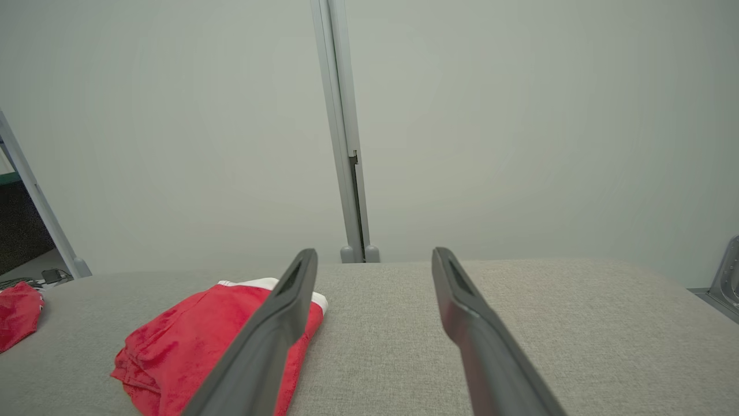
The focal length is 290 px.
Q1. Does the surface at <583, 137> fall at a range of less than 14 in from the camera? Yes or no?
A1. No.

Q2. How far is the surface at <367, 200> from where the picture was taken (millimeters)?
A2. Approximately 743 mm.

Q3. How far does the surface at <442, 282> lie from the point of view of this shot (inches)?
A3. Approximately 3.7 in.

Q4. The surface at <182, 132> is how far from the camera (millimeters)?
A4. Approximately 726 mm.

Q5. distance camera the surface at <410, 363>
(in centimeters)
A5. Approximately 25.9 cm.

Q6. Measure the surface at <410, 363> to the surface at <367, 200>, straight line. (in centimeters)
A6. Approximately 51.2 cm.

